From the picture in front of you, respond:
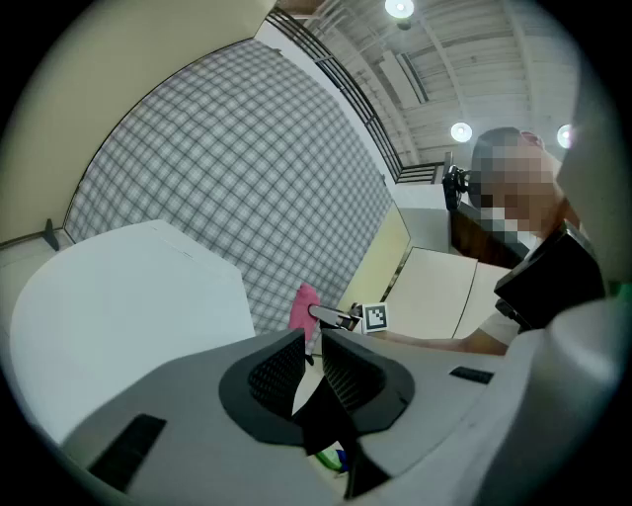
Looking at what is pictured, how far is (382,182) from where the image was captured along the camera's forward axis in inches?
45.18

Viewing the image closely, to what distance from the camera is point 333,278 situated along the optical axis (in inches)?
43.18

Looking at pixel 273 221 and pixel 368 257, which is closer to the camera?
pixel 273 221

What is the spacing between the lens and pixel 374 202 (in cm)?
115.1

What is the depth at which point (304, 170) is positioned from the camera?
77.0 cm

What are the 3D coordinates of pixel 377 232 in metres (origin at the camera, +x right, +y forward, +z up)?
(0.538, 1.271, 0.158)

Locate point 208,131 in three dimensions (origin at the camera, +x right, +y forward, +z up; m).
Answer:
(-0.509, 0.492, 0.556)

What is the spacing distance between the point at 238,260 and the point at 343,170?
83.8 centimetres

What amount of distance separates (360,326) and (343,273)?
2.757 ft

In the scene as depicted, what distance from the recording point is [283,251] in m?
0.83

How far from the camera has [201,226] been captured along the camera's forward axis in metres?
0.58

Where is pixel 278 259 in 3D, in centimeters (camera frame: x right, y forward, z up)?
(-21.9, 82.9, -5.2)

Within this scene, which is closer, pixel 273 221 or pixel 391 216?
pixel 273 221

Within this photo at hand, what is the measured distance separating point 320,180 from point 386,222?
0.82m

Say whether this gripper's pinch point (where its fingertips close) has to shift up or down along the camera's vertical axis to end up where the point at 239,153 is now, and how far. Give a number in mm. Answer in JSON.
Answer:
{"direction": "up", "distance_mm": 513}

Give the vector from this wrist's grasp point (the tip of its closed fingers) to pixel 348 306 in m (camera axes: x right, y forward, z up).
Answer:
(0.274, 1.197, -0.468)

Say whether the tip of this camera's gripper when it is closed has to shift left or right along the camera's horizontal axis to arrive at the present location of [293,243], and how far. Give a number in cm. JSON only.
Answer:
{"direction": "left", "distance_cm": 14.6}

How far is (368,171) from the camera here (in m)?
1.03

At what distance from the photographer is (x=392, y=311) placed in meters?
1.59

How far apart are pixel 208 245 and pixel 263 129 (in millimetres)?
636

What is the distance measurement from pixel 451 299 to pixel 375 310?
5.580 ft

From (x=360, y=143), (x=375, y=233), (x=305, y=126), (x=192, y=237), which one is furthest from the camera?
(x=375, y=233)

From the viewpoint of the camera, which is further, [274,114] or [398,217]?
[398,217]

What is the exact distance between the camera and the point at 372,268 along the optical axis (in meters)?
1.38

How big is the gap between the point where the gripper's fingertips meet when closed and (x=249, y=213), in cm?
70.4

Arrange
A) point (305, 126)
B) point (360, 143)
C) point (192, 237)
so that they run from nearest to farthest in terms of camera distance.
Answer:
1. point (192, 237)
2. point (305, 126)
3. point (360, 143)

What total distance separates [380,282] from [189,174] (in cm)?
176.4
